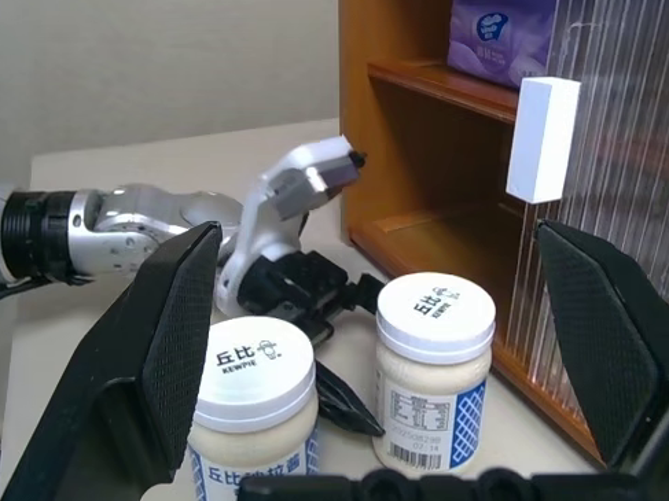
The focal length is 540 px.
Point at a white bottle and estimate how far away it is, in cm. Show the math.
Position in the image: (434, 315)
Edges: (377, 373), (487, 376)
Apparent span = √((487 − 377)² + (376 − 373)²) = 110 px
Physical span ≈ 4.6 cm
Distance = focal length × physical span ÷ apparent span = 540 × 4.6 ÷ 110 = 22.6 cm
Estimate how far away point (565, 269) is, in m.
0.096
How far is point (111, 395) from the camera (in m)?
0.066
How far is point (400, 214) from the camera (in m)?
0.442
